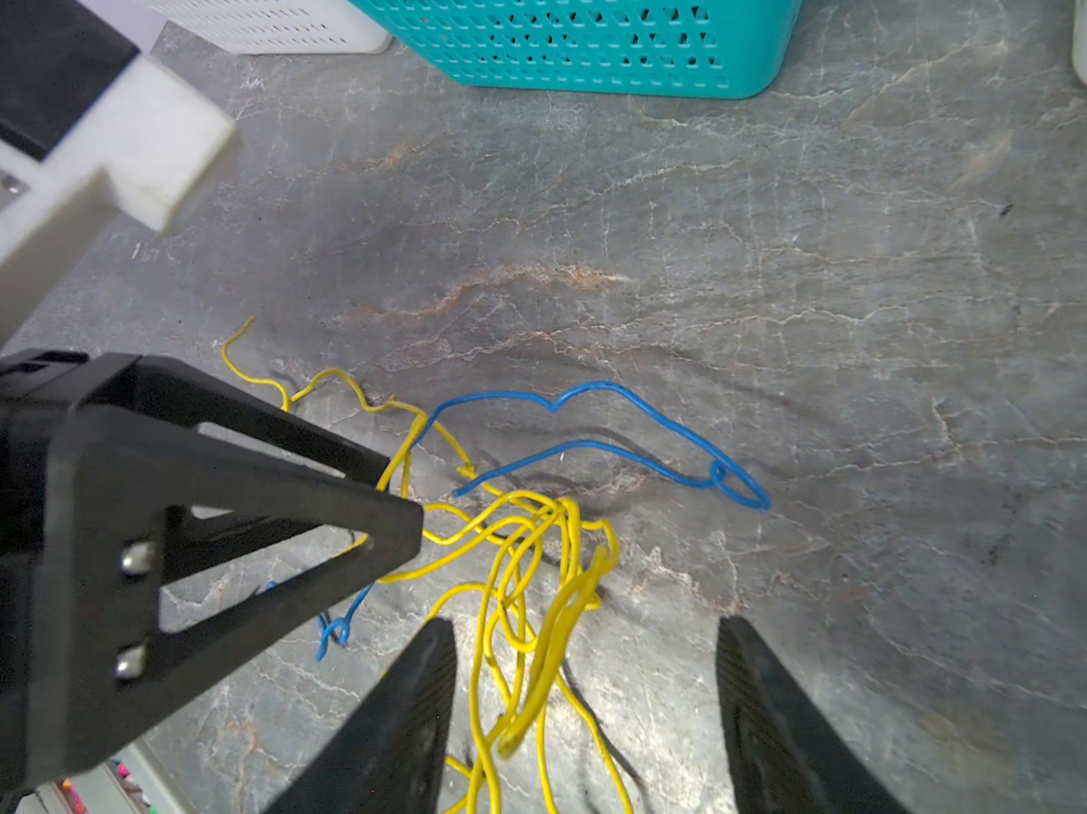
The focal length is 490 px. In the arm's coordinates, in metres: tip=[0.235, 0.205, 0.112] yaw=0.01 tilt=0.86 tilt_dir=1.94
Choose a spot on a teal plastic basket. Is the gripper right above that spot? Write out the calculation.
Teal plastic basket: at (628, 21)
Spot straight below the gripper: (680, 593)
Error right in the image ≈ 0.005 m, after correcting for the viewing angle (in raw pixels, the point is left of the landing spot)
Error up in the image ≈ 0.198 m
Image right, in the arm's axes = (cos(yaw), sin(yaw)) = (cos(0.01), sin(0.01)) = (1.000, 0.010)
Image up, in the arm's axes = (-sin(yaw), cos(yaw)) = (-0.010, 1.000)
Move = error right × image right + error up × image up = 0.005 × (1.000, 0.010) + 0.198 × (-0.010, 1.000) = (0.003, 0.198) m
Target = tip + move = (0.235, 0.205) + (0.003, 0.198) = (0.238, 0.403) m
Length of the move = √(0.003² + 0.198²) = 0.198 m
Lined up (within 0.02 m)? 0.198 ≥ 0.02, so no
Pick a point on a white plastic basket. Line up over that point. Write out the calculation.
White plastic basket: at (252, 12)
Spot straight below the gripper: (680, 593)
Error right in the image ≈ -0.251 m
Error up in the image ≈ 0.332 m
Image right, in the arm's axes = (cos(yaw), sin(yaw)) = (cos(0.01), sin(0.01)) = (1.000, 0.010)
Image up, in the arm's axes = (-sin(yaw), cos(yaw)) = (-0.010, 1.000)
Move = error right × image right + error up × image up = -0.251 × (1.000, 0.010) + 0.332 × (-0.010, 1.000) = (-0.254, 0.329) m
Target = tip + move = (0.235, 0.205) + (-0.254, 0.329) = (-0.019, 0.534) m
Length of the move = √((-0.254)² + 0.329²) = 0.416 m
Already lined up (within 0.02 m)? 0.416 ≥ 0.02, so no
